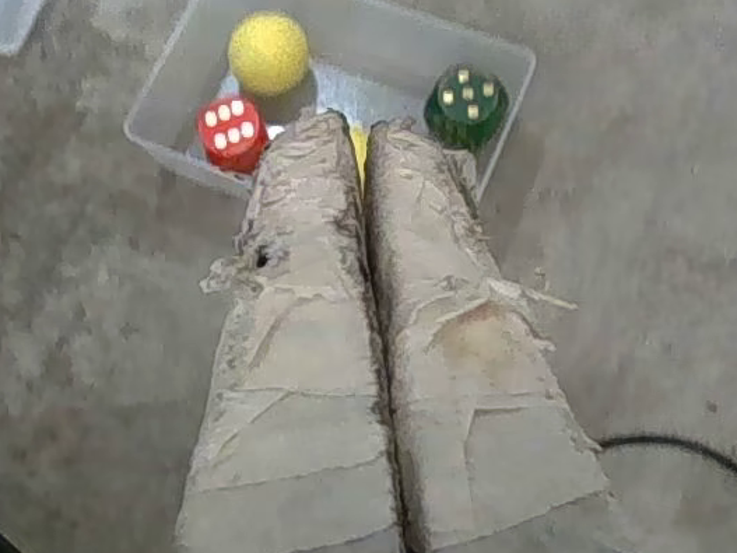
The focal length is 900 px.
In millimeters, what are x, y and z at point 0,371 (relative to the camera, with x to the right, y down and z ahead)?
(-296, 77, 702)

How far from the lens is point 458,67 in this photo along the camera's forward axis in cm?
70.5

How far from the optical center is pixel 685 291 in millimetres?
712

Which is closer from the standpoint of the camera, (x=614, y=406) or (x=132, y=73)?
(x=614, y=406)

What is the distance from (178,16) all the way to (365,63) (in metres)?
0.179

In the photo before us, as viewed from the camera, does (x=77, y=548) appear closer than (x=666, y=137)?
Yes

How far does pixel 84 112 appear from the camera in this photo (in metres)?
0.762

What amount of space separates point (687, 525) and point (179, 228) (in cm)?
43.7

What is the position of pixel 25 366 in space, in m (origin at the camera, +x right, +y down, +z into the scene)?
(-0.276, 0.072, 0.704)

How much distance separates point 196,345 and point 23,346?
0.468ft

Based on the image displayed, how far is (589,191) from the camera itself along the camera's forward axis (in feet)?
2.411

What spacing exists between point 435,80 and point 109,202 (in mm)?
292

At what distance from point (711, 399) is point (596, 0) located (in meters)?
0.344

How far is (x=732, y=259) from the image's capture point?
2.358 feet

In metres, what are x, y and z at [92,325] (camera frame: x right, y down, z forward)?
(-0.223, 0.040, 0.711)

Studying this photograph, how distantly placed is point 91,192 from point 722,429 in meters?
0.523

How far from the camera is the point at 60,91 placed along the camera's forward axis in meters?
0.768

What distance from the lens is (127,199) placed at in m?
0.739

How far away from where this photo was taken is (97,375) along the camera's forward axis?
0.701m

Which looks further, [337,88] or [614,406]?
[337,88]

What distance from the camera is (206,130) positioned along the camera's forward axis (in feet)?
2.289
